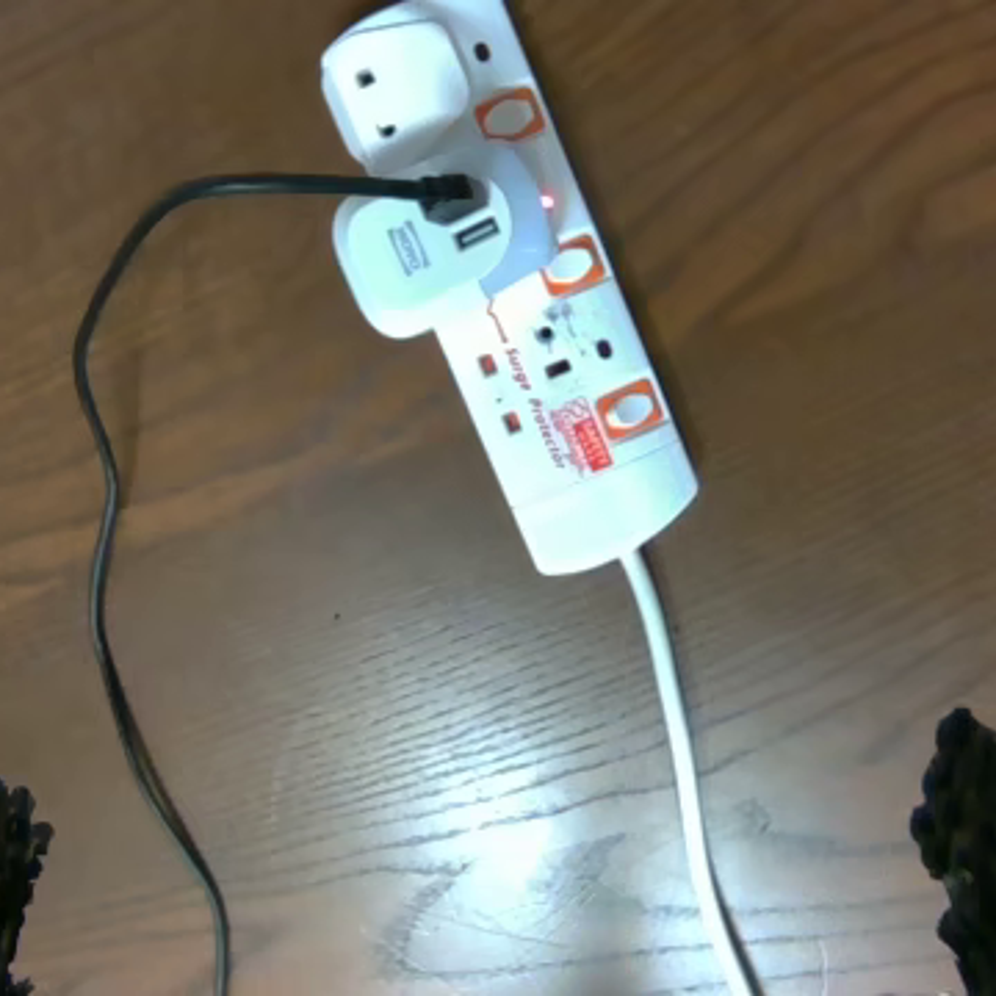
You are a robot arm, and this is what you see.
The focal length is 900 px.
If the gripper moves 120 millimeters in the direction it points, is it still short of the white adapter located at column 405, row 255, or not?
yes
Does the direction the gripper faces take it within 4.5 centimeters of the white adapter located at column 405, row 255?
yes
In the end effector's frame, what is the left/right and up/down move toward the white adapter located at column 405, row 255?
left 12 millimeters / up 22 millimeters
